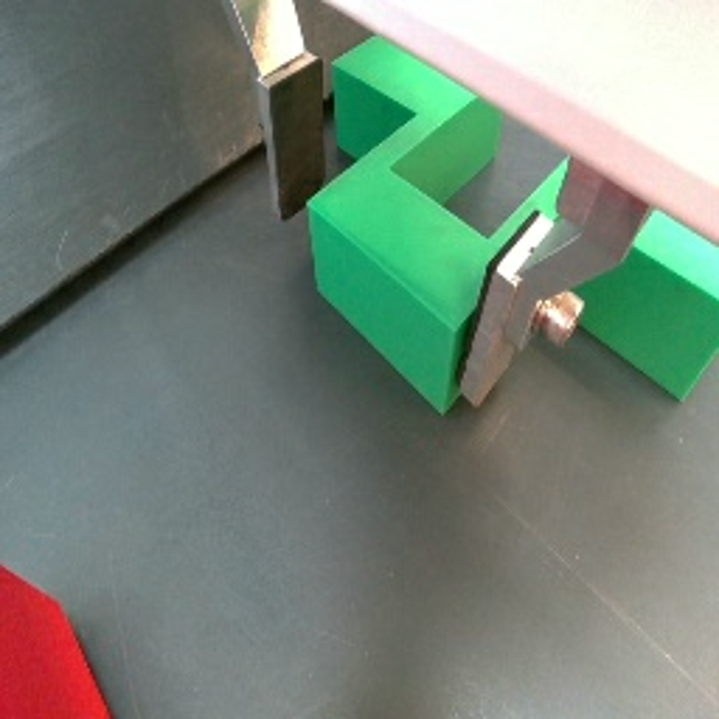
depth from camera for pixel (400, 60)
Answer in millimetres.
I'd say 188 mm.

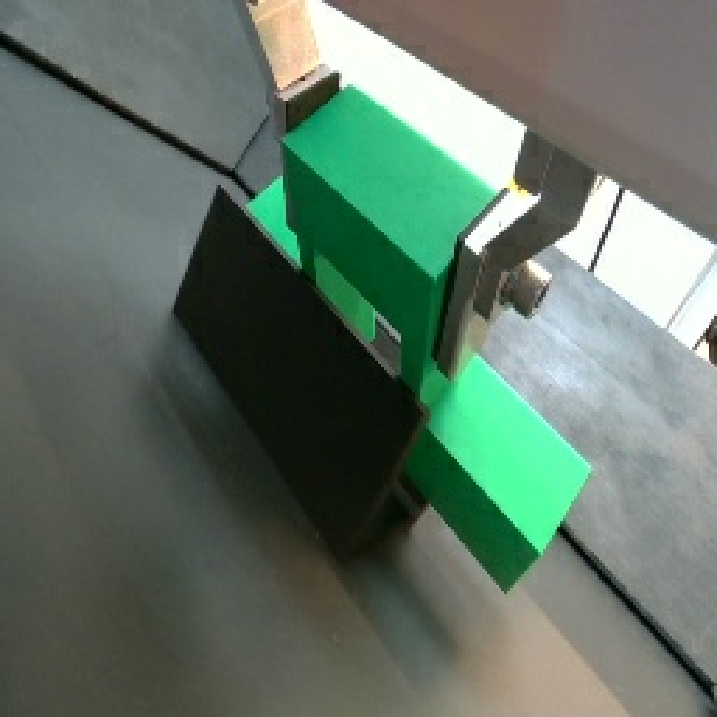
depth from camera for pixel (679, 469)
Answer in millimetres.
I'd say 335 mm.

